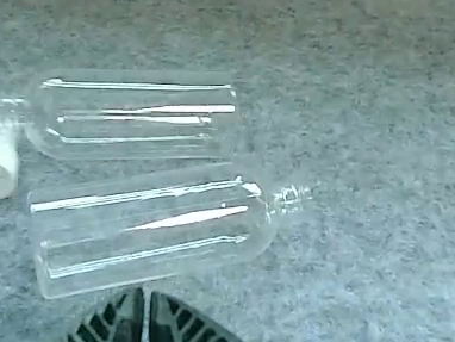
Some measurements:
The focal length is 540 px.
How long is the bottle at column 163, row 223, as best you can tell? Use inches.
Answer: approx. 4.8 in
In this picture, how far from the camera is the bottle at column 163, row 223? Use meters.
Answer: approx. 0.238 m
